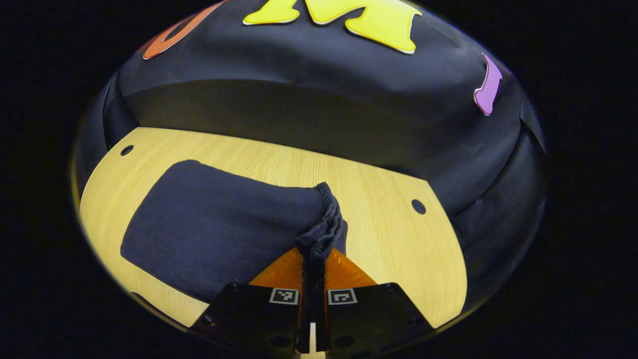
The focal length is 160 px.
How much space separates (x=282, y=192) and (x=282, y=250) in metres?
0.099

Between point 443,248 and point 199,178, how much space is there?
52.6cm

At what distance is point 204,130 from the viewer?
0.319 meters

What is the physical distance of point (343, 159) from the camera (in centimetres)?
39.5

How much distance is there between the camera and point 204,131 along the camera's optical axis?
1.062 ft

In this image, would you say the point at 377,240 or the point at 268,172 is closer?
the point at 377,240

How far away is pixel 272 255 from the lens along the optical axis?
15.6 centimetres

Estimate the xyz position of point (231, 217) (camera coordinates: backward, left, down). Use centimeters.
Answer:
(-17.7, 10.9, 5.0)

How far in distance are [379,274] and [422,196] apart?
0.296 m

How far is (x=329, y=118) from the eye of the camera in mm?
301

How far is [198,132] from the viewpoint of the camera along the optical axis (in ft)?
1.066

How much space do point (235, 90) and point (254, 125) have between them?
10.4 centimetres

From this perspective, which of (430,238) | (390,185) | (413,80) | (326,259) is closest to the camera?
(326,259)

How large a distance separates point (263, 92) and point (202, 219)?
0.269 m

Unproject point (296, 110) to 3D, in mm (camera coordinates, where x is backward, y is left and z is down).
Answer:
(-289, 41, -162)

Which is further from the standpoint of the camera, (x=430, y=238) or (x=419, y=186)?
(x=419, y=186)

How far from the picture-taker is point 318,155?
15.04 inches

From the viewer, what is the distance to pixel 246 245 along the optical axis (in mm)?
158

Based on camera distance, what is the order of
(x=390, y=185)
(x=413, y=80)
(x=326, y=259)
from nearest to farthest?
1. (x=326, y=259)
2. (x=413, y=80)
3. (x=390, y=185)

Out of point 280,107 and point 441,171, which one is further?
point 441,171

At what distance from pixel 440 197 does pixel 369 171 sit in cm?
37.7

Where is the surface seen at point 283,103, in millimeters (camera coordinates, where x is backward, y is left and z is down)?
(-275, 66, -175)

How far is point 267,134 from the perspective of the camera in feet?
1.119
